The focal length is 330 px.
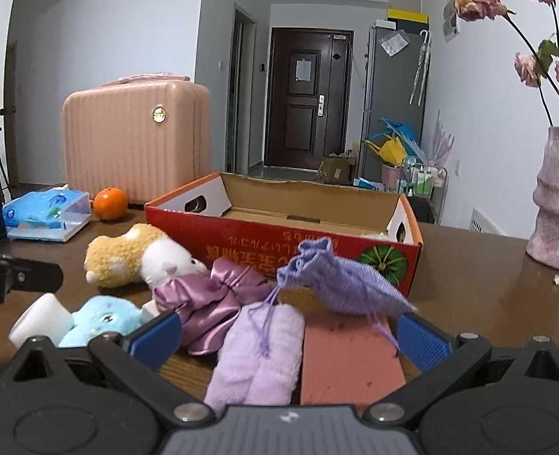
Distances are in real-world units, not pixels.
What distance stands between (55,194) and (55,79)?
3.590 metres

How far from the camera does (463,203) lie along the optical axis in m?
1.549

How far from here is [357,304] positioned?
250mm

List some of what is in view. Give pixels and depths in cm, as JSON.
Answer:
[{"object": "lilac towel", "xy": [259, 361], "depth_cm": 20.4}]

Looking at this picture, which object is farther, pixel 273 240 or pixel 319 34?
pixel 319 34

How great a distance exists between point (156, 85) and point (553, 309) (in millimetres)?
701

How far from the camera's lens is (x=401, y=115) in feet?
9.094

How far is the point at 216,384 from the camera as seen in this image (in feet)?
0.617

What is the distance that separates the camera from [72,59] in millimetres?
2725

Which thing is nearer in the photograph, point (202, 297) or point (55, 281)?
point (55, 281)

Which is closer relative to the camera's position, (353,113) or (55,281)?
(55,281)

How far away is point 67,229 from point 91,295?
0.188m

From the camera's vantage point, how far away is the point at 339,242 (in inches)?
13.40

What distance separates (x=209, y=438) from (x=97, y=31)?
372.8 centimetres

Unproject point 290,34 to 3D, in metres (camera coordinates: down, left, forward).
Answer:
(-2.808, -0.130, 4.265)

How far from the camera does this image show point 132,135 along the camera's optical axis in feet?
1.788

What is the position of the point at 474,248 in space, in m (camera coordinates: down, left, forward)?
(0.035, -0.339, 0.510)

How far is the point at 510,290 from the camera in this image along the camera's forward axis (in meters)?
0.370
